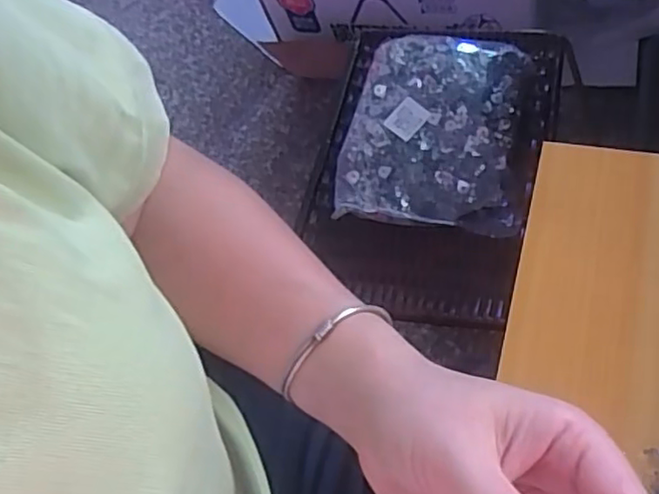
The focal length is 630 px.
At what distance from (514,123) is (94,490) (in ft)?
1.744

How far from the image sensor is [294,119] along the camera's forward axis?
1235 millimetres

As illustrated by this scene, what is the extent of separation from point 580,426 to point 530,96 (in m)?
0.555

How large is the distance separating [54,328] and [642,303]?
29.2 centimetres

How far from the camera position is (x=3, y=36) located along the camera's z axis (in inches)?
10.08

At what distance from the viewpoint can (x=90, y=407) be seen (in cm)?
21.1

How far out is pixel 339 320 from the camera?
0.273 metres

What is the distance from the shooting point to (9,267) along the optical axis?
21.6cm

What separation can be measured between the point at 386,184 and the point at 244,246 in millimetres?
325

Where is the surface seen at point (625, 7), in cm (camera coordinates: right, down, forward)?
(52.7, -42.8, 103.8)

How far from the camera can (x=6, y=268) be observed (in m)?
0.215

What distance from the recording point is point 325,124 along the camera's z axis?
118.8 cm

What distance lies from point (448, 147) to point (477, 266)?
120mm

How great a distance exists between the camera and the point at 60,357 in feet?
0.696

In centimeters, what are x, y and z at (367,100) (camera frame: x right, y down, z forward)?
(4.7, -15.6, 67.3)

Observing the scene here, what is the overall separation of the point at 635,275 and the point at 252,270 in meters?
0.218

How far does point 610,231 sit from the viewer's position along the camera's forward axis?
36.2 cm

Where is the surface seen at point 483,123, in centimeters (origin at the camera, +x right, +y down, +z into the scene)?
(15.6, -12.3, 60.8)
